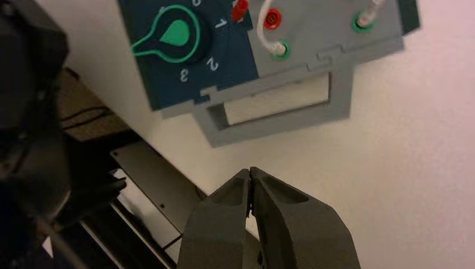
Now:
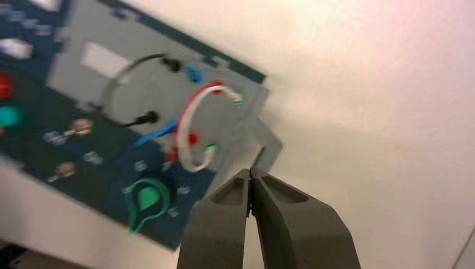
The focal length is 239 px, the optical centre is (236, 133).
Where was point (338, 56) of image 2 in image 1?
out of view
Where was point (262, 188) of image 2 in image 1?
on the gripper
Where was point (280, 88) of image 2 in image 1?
out of view
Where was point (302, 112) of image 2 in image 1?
out of view
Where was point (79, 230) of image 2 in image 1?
[219, 152]
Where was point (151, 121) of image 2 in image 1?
out of view
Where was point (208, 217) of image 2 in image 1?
on the gripper
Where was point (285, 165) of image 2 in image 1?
out of view
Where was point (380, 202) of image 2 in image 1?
out of view
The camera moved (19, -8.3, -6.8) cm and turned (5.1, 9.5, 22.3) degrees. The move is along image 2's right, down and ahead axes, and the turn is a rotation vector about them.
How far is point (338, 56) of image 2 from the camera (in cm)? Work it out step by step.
Match in image 1: out of view, so can't triangulate
Depth by eye ≈ 29.7 cm
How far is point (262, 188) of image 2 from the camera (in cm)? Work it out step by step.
Match in image 1: it moves with the camera, so can't triangulate
Depth by eye ≈ 10.6 cm
